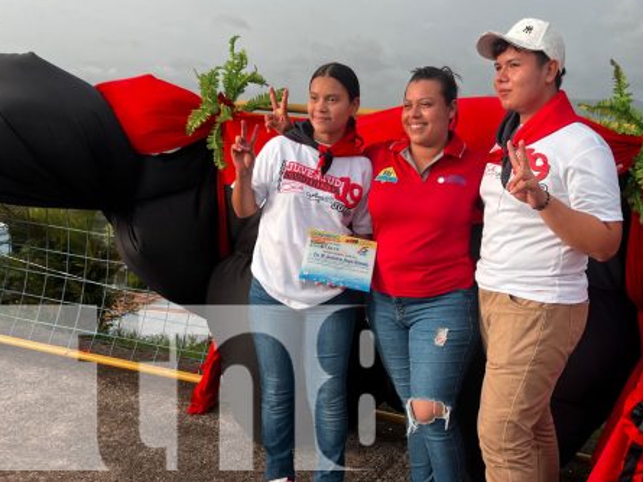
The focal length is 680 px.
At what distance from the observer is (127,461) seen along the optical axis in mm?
2732

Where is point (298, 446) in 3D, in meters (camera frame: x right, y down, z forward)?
(-0.09, 0.84, 2.77)

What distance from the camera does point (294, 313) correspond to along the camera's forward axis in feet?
7.00

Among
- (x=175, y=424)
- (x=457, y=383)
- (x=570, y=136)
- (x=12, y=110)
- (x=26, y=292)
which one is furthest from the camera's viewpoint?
(x=26, y=292)

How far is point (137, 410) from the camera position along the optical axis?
3.22 metres

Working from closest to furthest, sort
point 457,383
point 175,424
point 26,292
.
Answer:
point 457,383 → point 175,424 → point 26,292

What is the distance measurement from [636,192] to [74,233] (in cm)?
313

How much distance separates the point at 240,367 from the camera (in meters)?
2.64

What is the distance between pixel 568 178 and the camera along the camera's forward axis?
5.13 feet

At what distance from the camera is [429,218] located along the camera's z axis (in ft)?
6.23

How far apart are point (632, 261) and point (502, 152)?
0.72 meters

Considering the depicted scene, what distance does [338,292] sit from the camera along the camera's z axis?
6.84ft

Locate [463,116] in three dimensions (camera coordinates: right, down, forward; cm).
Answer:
(52, -45, 246)

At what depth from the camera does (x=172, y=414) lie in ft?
10.4

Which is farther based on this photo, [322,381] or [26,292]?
[26,292]

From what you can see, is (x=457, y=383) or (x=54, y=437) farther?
(x=54, y=437)

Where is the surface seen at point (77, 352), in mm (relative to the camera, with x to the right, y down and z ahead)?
(-1329, 616, 3816)

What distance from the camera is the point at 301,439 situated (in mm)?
2652

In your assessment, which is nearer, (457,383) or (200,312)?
(457,383)

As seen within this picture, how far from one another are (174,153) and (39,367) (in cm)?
163

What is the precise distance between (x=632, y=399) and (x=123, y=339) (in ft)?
9.89

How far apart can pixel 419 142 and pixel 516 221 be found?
1.31ft

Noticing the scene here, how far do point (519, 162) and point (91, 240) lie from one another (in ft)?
9.92
